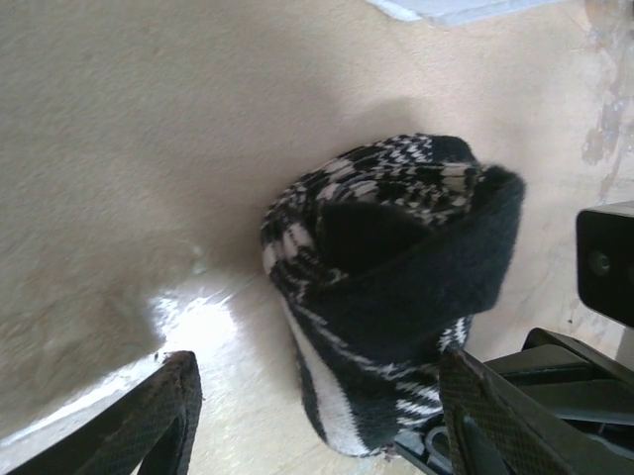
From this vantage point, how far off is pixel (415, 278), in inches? 3.1
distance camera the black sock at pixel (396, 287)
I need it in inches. 3.1
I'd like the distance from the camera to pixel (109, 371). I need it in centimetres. 10.0
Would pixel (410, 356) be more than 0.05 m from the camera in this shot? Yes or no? Yes.
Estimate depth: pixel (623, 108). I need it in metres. 0.273
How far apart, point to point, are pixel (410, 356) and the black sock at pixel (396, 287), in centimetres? 2.1
